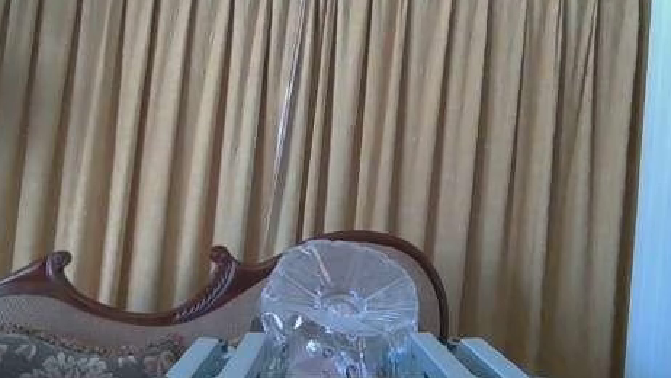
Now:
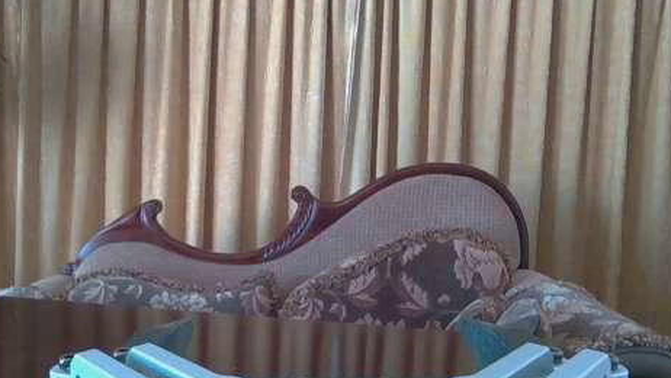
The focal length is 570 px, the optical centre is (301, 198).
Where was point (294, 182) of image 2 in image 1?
[216, 241]
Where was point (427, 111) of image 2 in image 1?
[357, 175]
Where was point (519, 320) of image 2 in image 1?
out of view
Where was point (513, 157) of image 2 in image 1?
[439, 227]
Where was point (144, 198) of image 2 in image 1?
[56, 247]
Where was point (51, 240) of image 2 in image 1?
out of view
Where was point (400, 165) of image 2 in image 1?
[326, 229]
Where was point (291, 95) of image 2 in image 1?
[221, 150]
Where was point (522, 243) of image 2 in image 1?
[441, 316]
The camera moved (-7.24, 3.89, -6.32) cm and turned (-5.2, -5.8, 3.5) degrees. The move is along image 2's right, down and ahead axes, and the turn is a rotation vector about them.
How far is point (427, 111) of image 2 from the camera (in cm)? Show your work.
In image 1: (357, 175)
Lens distortion: small
Without the rotation = (357, 175) rotated by (5.2, 5.8, -3.5) degrees = (414, 117)
Parallax in x = 414 - 427 = -13 px
Pixels from centre = 414 - 301 = 113 px
Depth = (focal length * move right - pixels from centre * move ahead) / parallax = (570 * (-7.24) - 113 * (-6.32)) / (-13) = (-4126.8 - (-714.16)) / (-13) = -3412.64 / (-13) = 262.5 cm
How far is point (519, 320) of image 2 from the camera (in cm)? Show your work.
In image 1: out of view, so can't triangulate
Depth: about 121.8 cm
